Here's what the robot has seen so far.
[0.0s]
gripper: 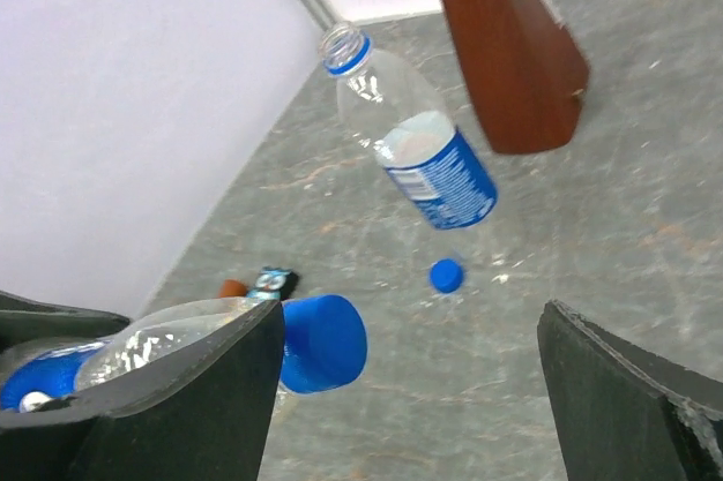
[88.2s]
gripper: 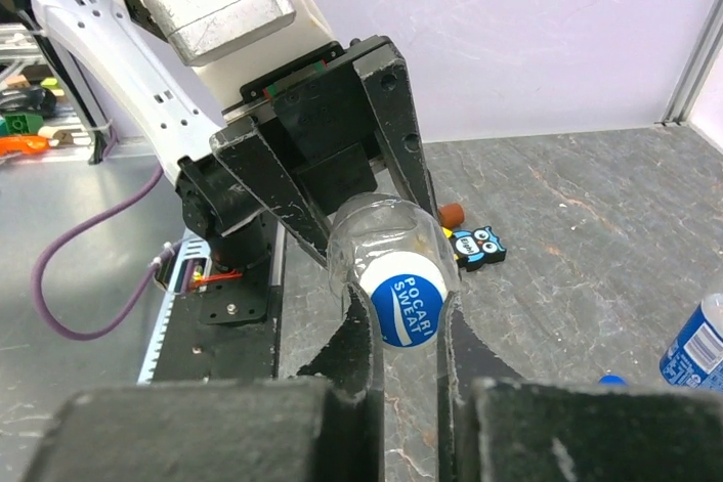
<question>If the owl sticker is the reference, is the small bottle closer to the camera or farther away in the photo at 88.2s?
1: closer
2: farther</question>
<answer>1</answer>
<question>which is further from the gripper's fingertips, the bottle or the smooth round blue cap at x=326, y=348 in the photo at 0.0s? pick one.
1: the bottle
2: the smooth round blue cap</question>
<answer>1</answer>
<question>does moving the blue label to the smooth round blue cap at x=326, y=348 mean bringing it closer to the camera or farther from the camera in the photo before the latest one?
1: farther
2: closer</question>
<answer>2</answer>
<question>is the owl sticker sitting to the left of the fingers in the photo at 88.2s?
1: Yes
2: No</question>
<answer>2</answer>
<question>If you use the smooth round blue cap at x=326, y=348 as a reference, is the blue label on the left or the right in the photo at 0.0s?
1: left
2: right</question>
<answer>2</answer>
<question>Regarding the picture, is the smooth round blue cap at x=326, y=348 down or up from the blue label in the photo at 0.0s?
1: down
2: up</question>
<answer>1</answer>
